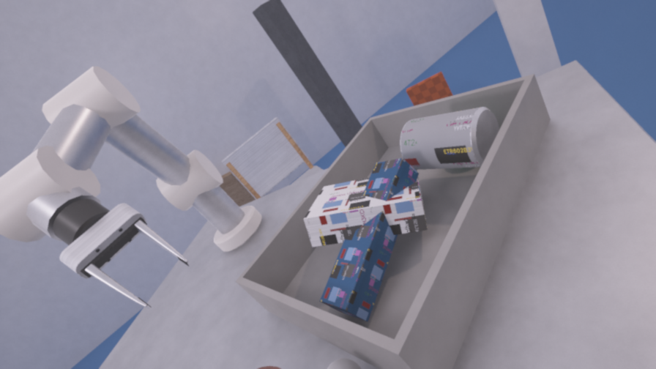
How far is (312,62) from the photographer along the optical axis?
2.190 m

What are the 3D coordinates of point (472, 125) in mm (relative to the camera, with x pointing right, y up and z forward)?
(169, 69, 395)

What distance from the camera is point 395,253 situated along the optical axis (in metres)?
0.448

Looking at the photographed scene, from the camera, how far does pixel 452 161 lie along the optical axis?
1.405ft

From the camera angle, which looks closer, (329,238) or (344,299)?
(344,299)

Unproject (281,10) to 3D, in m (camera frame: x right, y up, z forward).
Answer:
(-0.286, 1.068, 2.071)

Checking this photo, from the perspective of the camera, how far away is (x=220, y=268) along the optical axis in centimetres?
73.5

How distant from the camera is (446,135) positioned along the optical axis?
1.370 ft

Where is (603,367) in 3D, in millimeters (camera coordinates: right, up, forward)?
(197, -131, 241)

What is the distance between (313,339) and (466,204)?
0.248 m

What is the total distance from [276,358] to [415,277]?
0.207 meters

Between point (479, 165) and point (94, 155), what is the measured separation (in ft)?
1.832

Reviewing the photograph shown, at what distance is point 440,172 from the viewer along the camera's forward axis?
527mm

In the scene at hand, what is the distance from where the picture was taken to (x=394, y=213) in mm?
403

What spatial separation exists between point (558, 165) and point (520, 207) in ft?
0.247

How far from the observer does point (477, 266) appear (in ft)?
1.097

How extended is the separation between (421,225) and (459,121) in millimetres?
134

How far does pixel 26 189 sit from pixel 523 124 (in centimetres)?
63.0

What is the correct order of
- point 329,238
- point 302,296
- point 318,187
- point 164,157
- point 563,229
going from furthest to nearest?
point 164,157 > point 318,187 > point 302,296 > point 329,238 > point 563,229

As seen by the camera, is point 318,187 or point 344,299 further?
point 318,187

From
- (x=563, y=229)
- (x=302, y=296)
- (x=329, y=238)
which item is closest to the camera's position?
(x=563, y=229)

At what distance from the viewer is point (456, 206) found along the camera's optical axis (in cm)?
44.9
